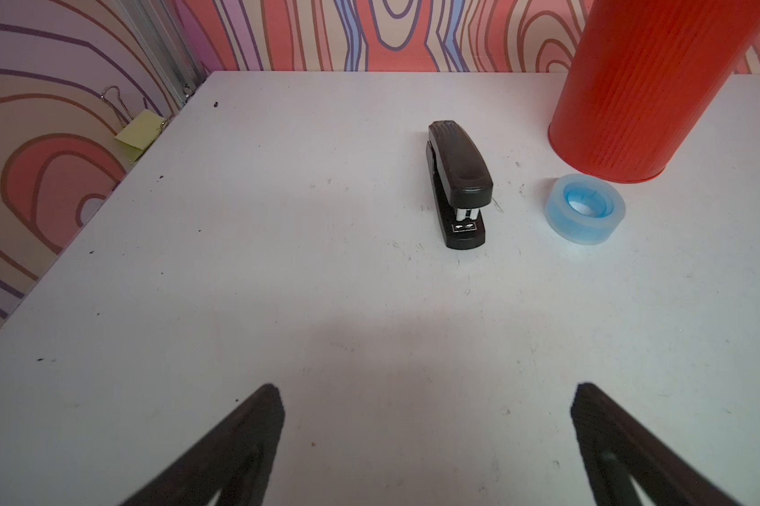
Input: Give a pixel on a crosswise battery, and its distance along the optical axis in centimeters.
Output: can't see any crosswise battery
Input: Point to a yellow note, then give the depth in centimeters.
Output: 139,135, 30.5 centimeters
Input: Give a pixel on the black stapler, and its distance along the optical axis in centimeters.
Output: 460,175, 19.3 centimeters
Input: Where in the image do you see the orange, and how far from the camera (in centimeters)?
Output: orange not visible
